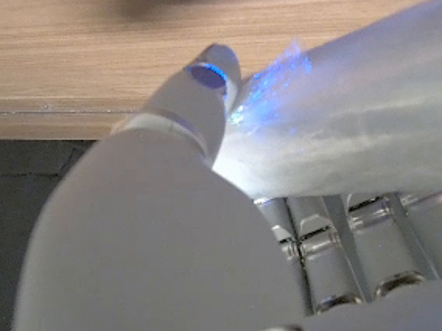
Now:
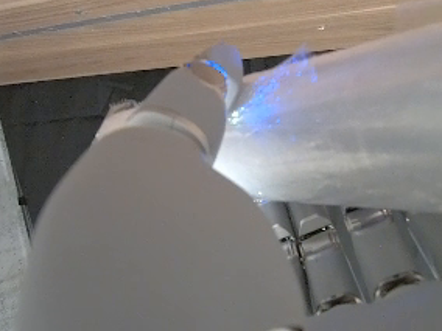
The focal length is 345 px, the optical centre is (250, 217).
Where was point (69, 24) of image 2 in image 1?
[34, 112]
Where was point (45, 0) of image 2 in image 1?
[11, 99]
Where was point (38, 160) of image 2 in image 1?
out of view
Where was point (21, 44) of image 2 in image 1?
out of view
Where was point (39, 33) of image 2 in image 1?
[0, 114]
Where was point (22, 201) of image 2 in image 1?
out of view
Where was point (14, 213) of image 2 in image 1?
out of view
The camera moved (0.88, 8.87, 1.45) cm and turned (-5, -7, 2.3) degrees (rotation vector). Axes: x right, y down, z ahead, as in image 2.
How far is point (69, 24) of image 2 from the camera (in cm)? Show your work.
Match in image 1: (34, 112)
Lens distortion: small, but non-square pixels can throw off triangulation
Estimated depth ~ 50.8 cm
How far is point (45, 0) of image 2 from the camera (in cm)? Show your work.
Match in image 1: (11, 99)
Lens distortion: small, but non-square pixels can throw off triangulation
Estimated depth ~ 43.3 cm
